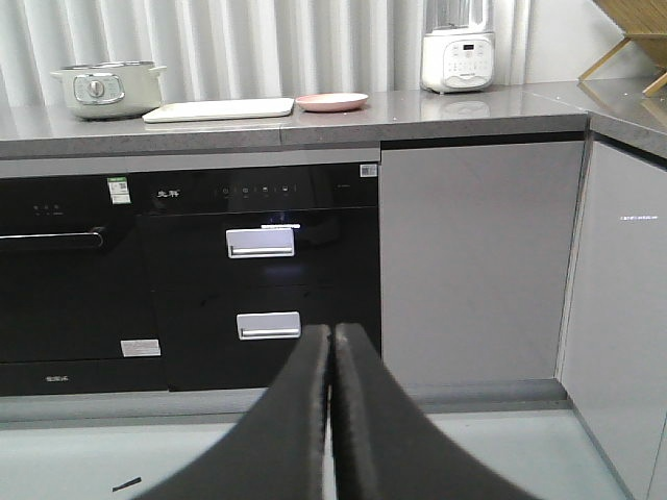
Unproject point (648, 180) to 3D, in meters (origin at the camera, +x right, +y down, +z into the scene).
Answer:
(0.564, -0.096, 0.940)

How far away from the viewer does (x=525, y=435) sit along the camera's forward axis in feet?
4.409

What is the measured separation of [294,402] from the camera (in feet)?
0.274

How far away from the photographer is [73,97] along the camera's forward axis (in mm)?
1327

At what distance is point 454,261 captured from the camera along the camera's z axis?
4.160 feet

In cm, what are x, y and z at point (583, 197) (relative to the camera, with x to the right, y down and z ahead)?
(56.7, -8.4, 119.3)

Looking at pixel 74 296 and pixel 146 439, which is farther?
pixel 146 439

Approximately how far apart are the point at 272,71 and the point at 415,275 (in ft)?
2.848

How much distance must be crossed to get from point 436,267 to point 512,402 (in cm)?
49.6

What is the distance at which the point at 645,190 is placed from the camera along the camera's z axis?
94.9 centimetres

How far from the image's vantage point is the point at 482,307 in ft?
4.368

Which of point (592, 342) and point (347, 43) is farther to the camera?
point (347, 43)

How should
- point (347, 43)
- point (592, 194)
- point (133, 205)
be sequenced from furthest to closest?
1. point (347, 43)
2. point (133, 205)
3. point (592, 194)

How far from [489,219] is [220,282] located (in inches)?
26.66

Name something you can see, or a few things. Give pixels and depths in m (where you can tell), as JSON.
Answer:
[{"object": "blender", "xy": [455, 47], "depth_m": 1.481}, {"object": "pot", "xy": [107, 90], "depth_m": 1.308}, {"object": "tabletop", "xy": [469, 109]}, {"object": "pink plate", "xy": [330, 101]}, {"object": "tray", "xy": [219, 107]}]

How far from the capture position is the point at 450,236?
124.6 centimetres

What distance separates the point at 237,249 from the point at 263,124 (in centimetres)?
31.0

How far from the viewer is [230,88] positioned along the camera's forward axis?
1.742 meters
